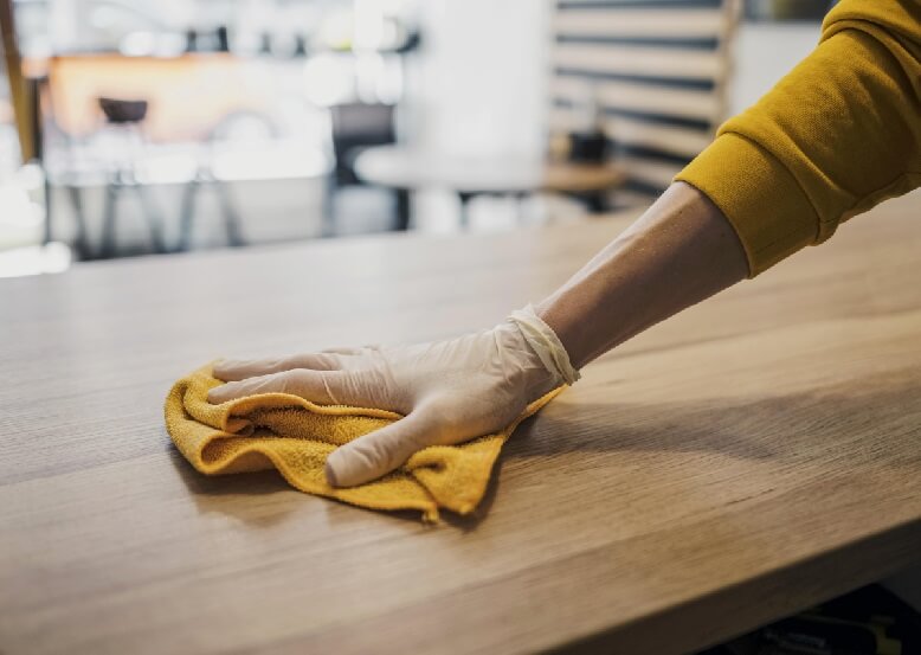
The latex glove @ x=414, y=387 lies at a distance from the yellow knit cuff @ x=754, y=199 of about 225 mm.
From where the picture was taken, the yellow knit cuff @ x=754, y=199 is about 767 mm away.
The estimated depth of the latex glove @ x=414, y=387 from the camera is 783 mm.
